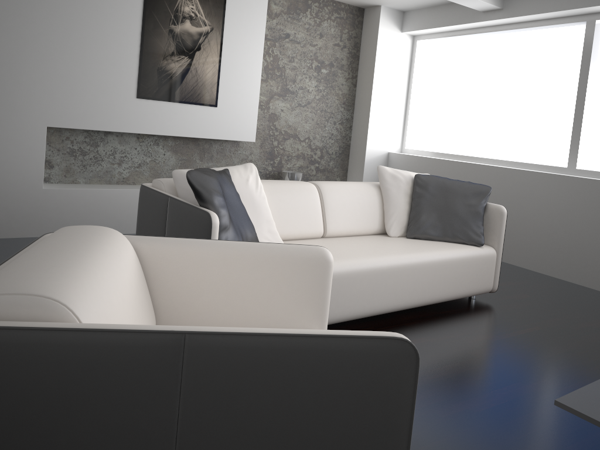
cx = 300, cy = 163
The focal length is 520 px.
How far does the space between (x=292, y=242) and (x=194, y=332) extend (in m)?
2.15

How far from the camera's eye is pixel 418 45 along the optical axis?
19.9ft

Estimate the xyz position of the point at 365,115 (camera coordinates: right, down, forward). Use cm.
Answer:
(75, -54, 591)

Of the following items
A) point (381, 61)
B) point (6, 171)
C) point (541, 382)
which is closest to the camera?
point (541, 382)

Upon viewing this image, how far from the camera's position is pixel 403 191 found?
12.0 ft

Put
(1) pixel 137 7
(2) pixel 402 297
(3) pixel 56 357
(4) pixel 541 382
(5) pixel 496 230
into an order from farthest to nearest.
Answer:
(1) pixel 137 7
(5) pixel 496 230
(2) pixel 402 297
(4) pixel 541 382
(3) pixel 56 357

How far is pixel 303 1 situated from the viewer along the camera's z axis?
5.52 m

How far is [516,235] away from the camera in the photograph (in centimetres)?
468

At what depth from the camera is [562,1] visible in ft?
14.5

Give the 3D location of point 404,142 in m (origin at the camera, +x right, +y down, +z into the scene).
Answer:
(1.24, -0.24, 6.16)

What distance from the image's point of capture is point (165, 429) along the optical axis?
946mm

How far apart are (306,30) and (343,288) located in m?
3.60

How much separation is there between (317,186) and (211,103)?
1802 millimetres

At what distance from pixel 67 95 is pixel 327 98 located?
9.18 feet

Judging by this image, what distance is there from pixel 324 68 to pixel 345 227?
9.22 feet

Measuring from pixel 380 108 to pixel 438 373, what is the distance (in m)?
3.93

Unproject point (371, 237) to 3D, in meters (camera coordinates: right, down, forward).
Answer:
(0.48, 0.50, 3.45)

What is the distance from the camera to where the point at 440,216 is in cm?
353

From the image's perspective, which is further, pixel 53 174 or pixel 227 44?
pixel 227 44

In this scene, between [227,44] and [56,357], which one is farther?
[227,44]

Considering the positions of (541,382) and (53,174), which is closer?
(541,382)

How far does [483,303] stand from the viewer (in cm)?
345

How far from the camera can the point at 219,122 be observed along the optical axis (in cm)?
482
